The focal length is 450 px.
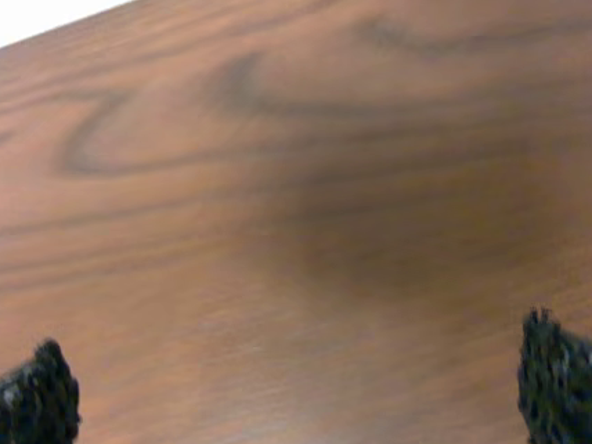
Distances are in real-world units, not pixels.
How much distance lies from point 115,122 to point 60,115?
0.122 feet

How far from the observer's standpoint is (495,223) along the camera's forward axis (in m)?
0.184

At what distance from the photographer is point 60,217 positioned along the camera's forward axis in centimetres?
22.8

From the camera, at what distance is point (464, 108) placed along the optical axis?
200 mm

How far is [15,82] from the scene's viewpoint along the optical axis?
26.1 cm

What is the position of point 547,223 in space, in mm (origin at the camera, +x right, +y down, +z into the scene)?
(99, 0, 180)

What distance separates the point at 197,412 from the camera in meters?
0.187

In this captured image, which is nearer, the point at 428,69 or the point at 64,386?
the point at 64,386

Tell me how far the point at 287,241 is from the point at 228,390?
68 mm

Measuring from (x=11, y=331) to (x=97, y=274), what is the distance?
5.2cm

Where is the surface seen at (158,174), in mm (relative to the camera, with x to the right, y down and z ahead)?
(-69, -24, 223)

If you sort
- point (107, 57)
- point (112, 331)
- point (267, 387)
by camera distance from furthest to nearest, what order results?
point (107, 57) → point (112, 331) → point (267, 387)

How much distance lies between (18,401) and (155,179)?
15.6 cm

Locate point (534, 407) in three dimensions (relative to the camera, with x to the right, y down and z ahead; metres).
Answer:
(0.043, 0.034, 0.083)

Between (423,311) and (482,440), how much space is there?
0.049m

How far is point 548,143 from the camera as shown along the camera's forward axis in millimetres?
188

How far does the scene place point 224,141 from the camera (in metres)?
0.220

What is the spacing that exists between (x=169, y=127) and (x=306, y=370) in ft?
0.449

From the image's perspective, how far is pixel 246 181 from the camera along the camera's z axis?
212 mm

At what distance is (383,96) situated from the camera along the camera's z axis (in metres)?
0.209

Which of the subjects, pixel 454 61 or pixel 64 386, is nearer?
pixel 64 386

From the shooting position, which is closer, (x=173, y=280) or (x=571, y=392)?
(x=571, y=392)

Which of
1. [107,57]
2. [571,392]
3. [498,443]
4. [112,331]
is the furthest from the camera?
[107,57]
